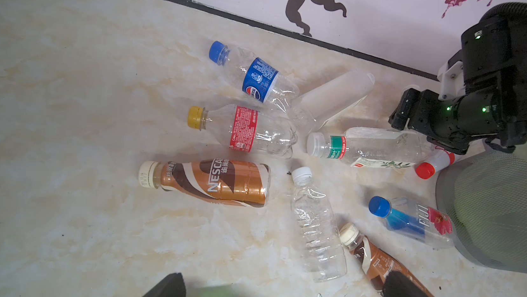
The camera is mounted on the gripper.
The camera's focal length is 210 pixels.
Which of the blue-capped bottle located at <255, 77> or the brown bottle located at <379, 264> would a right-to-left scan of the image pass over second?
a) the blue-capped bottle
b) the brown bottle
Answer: a)
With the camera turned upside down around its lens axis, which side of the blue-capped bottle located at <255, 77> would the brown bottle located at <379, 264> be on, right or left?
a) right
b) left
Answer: b)
